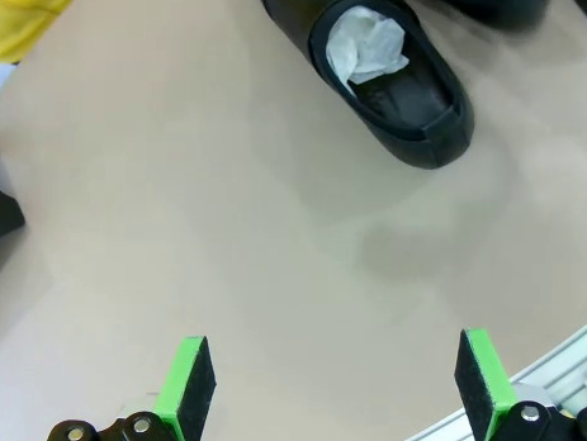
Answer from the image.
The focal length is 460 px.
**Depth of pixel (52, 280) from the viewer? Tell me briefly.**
I'd estimate 488 mm.

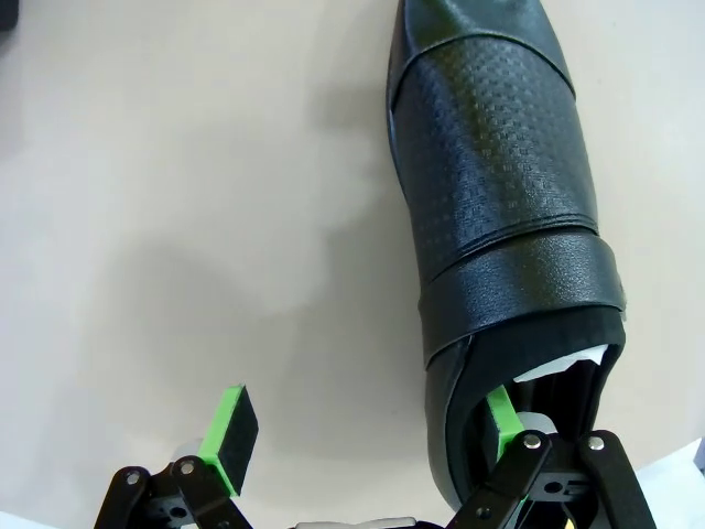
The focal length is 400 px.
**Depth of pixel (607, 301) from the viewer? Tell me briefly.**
I'd estimate 101 mm.

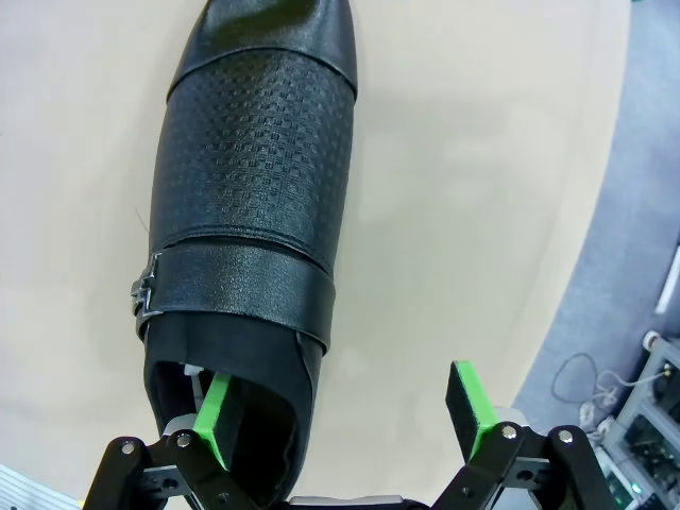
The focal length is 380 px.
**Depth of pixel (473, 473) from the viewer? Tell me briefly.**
I'd estimate 77 mm.

